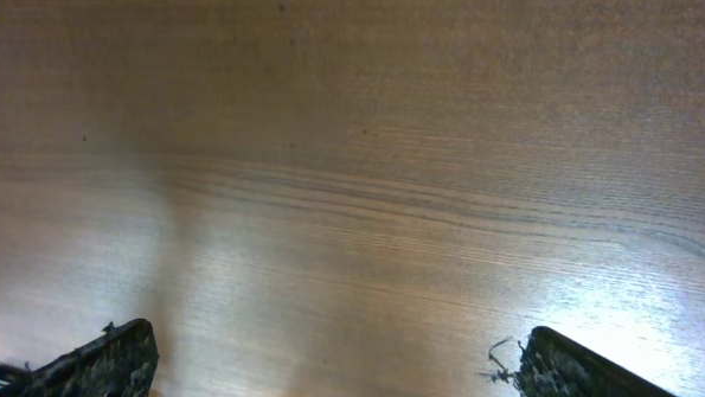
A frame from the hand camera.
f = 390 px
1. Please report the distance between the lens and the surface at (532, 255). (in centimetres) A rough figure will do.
30
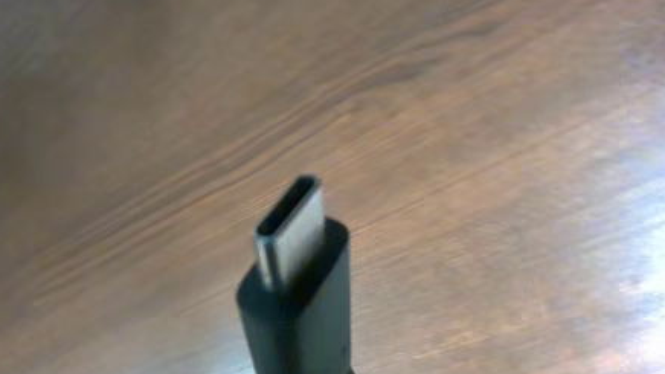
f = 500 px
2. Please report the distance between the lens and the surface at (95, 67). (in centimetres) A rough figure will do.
39
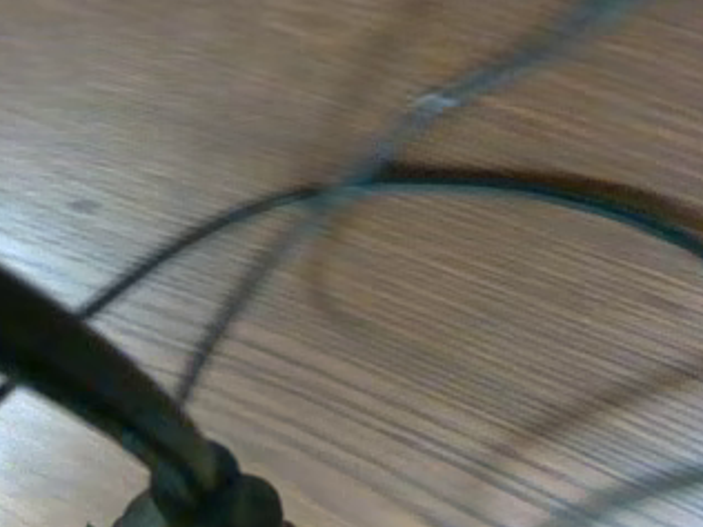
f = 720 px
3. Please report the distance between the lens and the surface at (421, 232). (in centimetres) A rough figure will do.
16
